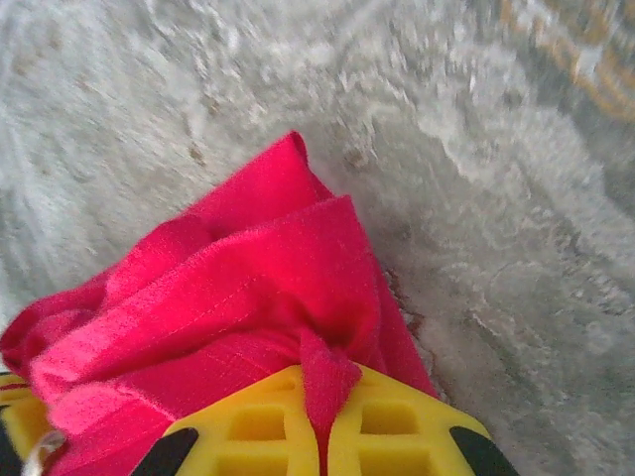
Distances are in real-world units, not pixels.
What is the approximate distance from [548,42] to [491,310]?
0.066 m

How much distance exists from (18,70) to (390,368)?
284 mm

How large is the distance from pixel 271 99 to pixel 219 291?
0.074m

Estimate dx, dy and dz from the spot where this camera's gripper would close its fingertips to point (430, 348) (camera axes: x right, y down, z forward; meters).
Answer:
(0.030, -0.005, 0.015)

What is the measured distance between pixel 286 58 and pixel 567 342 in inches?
4.63

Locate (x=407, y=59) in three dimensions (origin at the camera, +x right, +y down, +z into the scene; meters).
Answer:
(0.025, -0.050, 0.109)

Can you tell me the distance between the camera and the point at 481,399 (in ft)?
0.334

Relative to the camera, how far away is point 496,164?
0.320ft

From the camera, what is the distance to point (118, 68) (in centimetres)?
18.2

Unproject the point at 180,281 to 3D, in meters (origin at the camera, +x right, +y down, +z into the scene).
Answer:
(-0.034, 0.010, 0.094)

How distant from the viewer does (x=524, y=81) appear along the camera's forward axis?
94mm

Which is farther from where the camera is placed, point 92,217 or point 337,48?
point 92,217

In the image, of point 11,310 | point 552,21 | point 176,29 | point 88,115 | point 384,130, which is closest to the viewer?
point 552,21

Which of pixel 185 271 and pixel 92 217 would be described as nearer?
pixel 185 271

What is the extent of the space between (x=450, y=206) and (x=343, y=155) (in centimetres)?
3.7

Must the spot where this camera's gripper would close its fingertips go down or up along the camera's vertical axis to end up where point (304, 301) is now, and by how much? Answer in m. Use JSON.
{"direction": "up", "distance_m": 0.021}

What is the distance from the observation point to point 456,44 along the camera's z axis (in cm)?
10.1

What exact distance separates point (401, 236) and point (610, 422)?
65 mm

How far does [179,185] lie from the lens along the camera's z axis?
0.162 metres

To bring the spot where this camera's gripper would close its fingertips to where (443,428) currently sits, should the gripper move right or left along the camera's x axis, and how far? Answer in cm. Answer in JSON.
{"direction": "right", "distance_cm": 1.9}

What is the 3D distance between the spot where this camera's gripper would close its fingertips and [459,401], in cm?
4.0

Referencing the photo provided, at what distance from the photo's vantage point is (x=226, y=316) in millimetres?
94

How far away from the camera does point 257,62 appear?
137 millimetres

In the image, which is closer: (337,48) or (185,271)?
(185,271)

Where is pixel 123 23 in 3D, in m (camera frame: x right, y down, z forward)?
(-0.091, -0.100, 0.179)

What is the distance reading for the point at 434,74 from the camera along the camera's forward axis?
10.5 cm

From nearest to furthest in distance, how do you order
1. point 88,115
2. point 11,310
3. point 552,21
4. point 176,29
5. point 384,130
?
point 552,21 < point 384,130 < point 176,29 < point 88,115 < point 11,310
